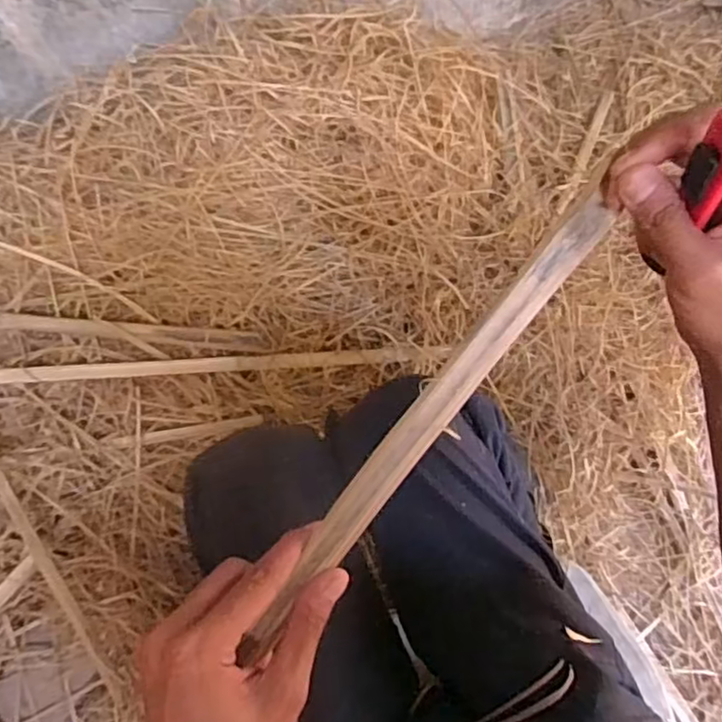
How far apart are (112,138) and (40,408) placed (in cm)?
36.9

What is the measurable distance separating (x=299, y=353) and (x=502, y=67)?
0.55 m

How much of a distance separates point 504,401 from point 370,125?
427 mm

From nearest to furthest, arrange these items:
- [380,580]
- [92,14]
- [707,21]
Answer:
[380,580], [92,14], [707,21]

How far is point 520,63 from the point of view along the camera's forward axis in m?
1.07

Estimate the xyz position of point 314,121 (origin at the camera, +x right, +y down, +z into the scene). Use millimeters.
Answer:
(-60, -324, 909)

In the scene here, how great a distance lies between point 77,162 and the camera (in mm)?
899

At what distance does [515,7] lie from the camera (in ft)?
3.77

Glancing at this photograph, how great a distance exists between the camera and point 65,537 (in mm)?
904

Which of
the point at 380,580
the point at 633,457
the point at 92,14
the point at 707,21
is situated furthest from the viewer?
the point at 707,21

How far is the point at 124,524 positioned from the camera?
0.89 metres

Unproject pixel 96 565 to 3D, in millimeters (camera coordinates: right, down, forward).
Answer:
(-328, 257, 841)

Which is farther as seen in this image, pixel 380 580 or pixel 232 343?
pixel 232 343

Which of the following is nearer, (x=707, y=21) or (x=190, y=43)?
(x=190, y=43)

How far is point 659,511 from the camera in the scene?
35.64 inches

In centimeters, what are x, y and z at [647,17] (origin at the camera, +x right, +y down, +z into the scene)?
(51.6, -61.6, 116.5)

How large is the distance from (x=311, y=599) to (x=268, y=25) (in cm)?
80.5

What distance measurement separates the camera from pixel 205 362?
3.048 ft

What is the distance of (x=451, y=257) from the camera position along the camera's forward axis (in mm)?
956

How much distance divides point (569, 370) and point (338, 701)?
57.6cm

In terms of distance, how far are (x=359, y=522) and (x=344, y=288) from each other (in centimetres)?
62.5

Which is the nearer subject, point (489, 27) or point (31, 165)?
point (31, 165)

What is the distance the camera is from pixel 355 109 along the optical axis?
0.91 m
